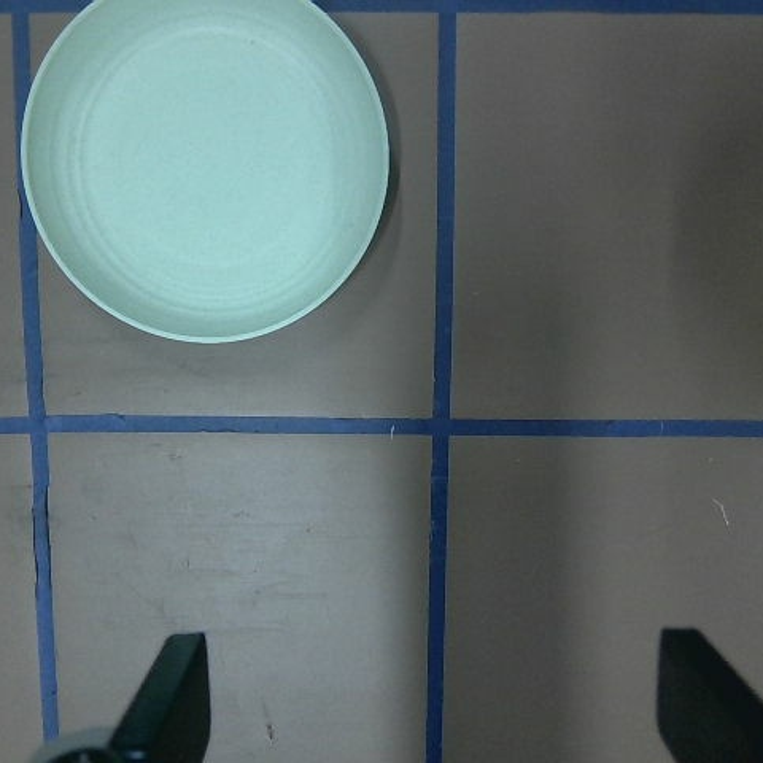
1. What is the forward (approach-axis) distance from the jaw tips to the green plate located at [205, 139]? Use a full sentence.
The gripper's remaining advance to be level with the green plate located at [205, 139] is 0.278 meters.
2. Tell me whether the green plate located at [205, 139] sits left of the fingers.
yes
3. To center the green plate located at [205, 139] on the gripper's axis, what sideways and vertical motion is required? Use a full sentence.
To center the green plate located at [205, 139] on the tool axis, the gripper moves 0.107 meters left and 0.169 meters up.
